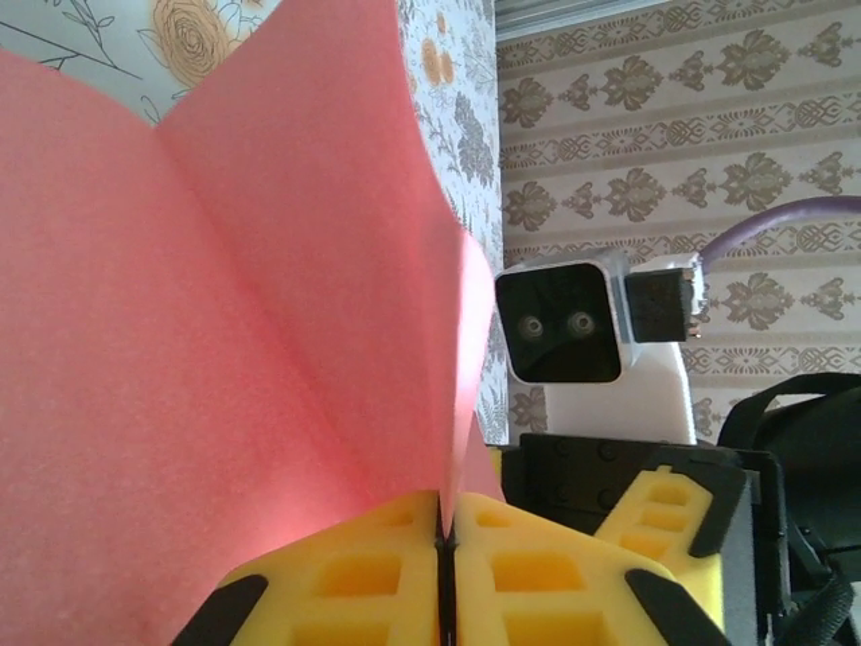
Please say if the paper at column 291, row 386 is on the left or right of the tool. left
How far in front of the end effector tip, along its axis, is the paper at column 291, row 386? 7.6 cm
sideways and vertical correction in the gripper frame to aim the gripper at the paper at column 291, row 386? left by 4.9 cm, then down by 2.2 cm
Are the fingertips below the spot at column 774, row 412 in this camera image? yes
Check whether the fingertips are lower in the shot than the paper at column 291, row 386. yes
